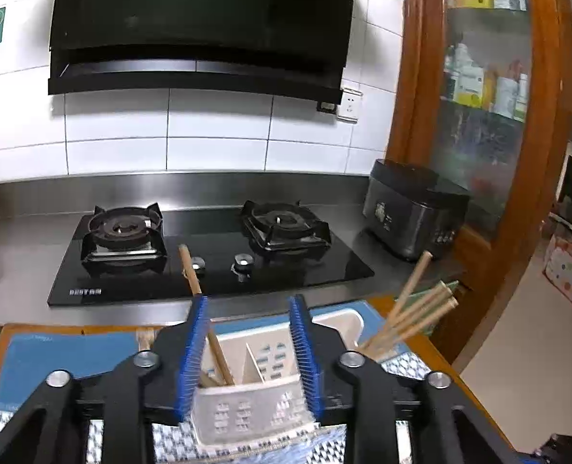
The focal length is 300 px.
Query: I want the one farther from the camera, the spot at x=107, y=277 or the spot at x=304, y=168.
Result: the spot at x=304, y=168
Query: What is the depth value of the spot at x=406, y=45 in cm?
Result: 93.5 centimetres
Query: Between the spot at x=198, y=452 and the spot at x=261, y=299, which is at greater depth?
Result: the spot at x=261, y=299
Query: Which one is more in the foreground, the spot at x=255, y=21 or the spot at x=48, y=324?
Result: the spot at x=48, y=324
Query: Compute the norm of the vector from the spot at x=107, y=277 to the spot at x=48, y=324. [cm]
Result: 17.4 centimetres
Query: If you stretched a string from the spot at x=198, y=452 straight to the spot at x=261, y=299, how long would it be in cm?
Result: 34.5 centimetres
